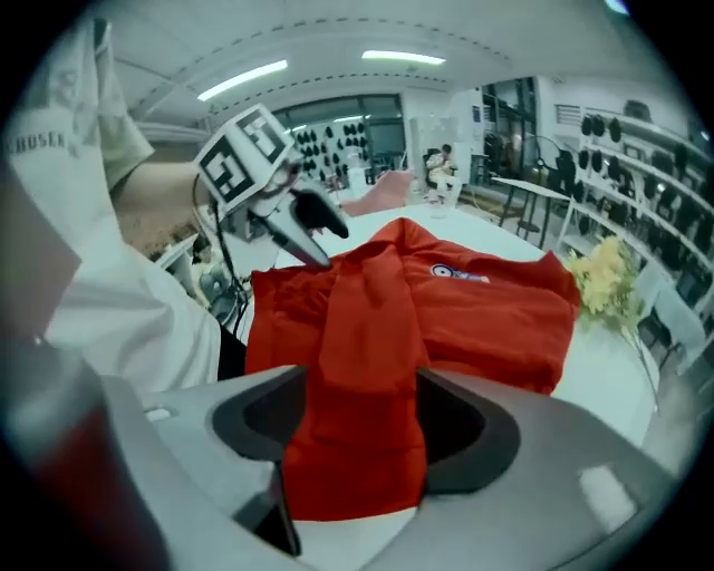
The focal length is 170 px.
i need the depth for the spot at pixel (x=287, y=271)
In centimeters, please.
Maybe 28.4 cm.
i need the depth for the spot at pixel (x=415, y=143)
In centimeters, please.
Maybe 298.8 cm.
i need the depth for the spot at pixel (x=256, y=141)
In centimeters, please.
Maybe 11.1 cm.
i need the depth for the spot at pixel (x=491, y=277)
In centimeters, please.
Maybe 22.8 cm.
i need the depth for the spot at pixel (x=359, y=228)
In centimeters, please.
Maybe 49.6 cm.
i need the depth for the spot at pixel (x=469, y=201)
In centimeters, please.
Maybe 292.3 cm.
